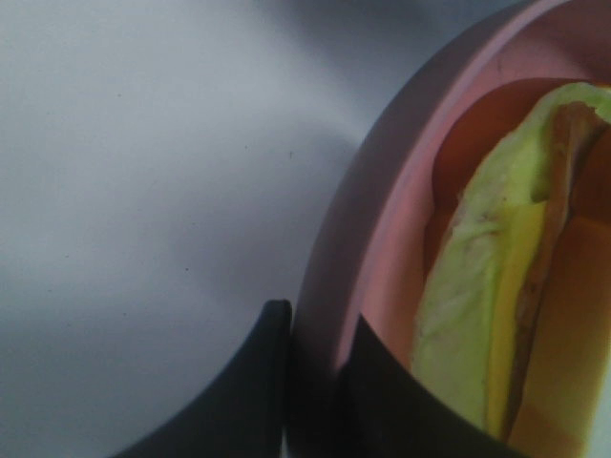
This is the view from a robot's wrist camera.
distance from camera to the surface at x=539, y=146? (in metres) It's roughly 0.131 m from the lens.
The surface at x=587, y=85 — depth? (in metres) That's 0.135 m.
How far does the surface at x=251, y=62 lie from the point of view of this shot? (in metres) The depth is 0.241 m.
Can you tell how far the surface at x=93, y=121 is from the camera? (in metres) Looks like 0.198 m.
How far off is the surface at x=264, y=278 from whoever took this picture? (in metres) Looks like 0.269 m.
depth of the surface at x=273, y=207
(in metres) Depth: 0.265 m.
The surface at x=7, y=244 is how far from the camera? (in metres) 0.185 m.
